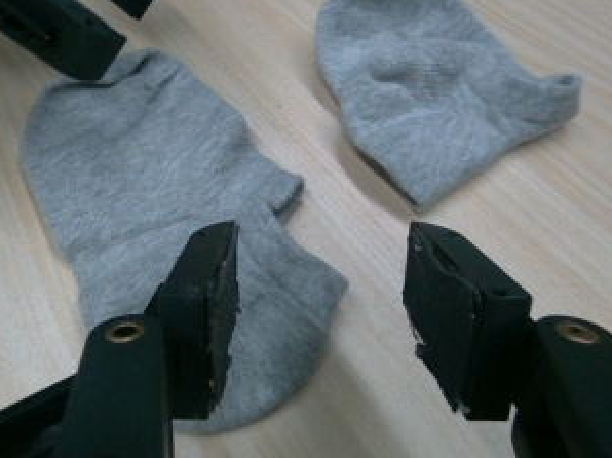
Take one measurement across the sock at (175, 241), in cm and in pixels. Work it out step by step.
Physical size ≈ 8.1 cm
Edges: (78, 284), (300, 187)
Apparent size = √((300 - 78)² + (284 - 187)²) = 242 px
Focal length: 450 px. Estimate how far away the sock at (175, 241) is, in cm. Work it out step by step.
Distance = focal length · physical size / apparent size = 450 · 8.1 / 242 = 15.1 cm
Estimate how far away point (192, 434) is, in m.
0.124
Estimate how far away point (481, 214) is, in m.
0.157
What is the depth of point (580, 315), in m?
0.139
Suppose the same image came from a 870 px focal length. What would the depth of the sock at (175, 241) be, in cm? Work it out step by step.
Distance = focal length · physical size / apparent size = 870 · 8.1 / 242 = 29.1 cm
